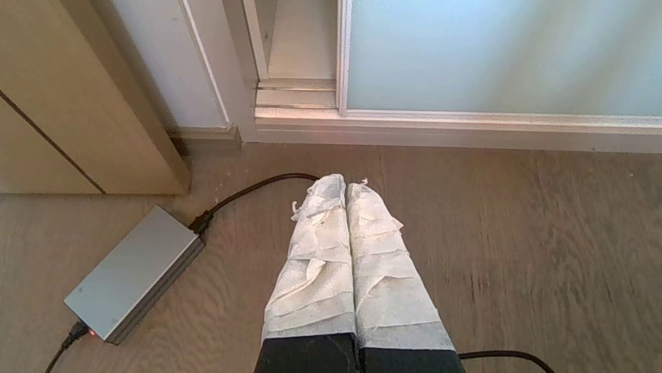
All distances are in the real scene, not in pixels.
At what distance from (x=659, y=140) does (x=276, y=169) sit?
2.297 ft

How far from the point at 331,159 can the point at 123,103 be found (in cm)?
40.7

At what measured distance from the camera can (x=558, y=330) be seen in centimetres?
69.9

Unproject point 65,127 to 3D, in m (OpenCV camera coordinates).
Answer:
(-0.366, -0.081, 0.572)

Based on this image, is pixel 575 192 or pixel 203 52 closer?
pixel 203 52

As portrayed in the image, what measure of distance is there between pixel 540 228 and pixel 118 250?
0.72 metres

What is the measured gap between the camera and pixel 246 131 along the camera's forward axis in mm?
821

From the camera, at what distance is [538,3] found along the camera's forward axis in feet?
1.93

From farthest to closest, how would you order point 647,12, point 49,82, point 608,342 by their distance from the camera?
point 608,342 → point 647,12 → point 49,82

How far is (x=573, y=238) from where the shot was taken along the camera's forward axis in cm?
77.3

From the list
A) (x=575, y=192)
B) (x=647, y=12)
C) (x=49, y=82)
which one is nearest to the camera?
(x=49, y=82)

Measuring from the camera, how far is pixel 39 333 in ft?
2.19

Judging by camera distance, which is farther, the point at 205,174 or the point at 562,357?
the point at 205,174

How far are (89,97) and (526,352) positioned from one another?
28.50 inches

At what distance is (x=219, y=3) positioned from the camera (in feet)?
1.84

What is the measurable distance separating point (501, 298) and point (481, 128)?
0.994 feet

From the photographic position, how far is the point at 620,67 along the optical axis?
2.261ft

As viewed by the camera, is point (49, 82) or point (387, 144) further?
point (387, 144)

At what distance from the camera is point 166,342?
0.66m

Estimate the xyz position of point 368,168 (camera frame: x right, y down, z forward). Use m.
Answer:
(0.068, -0.033, 0.828)

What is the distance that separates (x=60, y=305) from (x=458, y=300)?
668 millimetres

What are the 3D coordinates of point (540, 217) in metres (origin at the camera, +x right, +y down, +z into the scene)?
(0.369, 0.055, 0.791)

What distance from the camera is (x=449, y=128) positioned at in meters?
0.81
